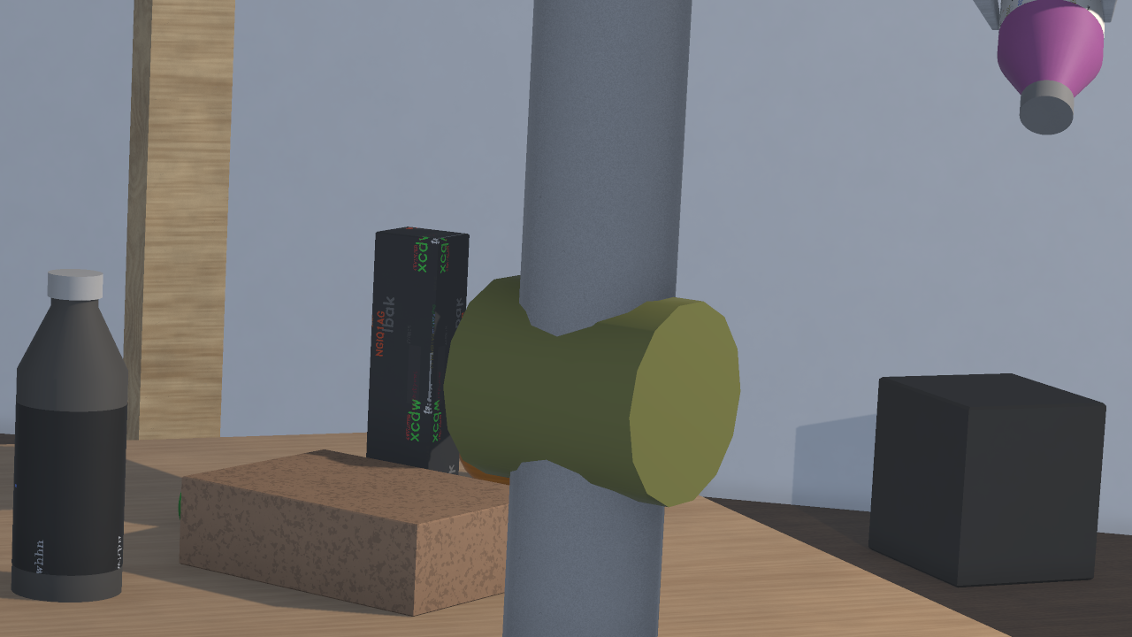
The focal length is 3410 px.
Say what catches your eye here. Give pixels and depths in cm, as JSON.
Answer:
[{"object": "box", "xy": [349, 530], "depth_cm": 188.8}]

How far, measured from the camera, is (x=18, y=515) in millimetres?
1868

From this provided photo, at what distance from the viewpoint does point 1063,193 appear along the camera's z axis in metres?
5.391

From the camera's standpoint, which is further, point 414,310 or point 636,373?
point 414,310

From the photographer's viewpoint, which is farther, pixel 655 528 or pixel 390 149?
pixel 390 149

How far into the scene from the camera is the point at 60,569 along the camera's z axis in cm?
185.8

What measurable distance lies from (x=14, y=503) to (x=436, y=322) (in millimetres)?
292

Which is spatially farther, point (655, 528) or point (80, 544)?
point (80, 544)

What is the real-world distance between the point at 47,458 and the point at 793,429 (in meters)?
3.741

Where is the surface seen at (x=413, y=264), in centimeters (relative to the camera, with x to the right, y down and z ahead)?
(-9.1, -3.2, 203.0)

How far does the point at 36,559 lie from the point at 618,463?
44.2 centimetres

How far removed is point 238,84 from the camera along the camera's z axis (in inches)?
222.29

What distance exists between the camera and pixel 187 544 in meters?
1.961

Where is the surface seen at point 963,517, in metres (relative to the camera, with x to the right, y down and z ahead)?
(0.582, 0.290, 4.988)

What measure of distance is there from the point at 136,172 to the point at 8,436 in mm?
1905

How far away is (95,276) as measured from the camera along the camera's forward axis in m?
1.856

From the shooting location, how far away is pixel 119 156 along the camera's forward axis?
224.63 inches

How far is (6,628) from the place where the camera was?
5.900 ft
